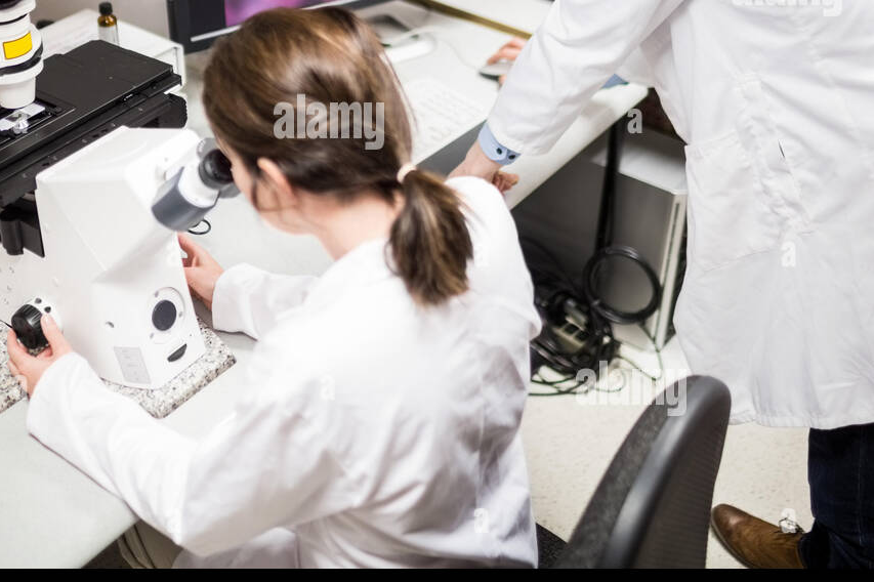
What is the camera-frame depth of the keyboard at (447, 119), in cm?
199.5
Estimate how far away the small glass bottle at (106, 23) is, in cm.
188.9
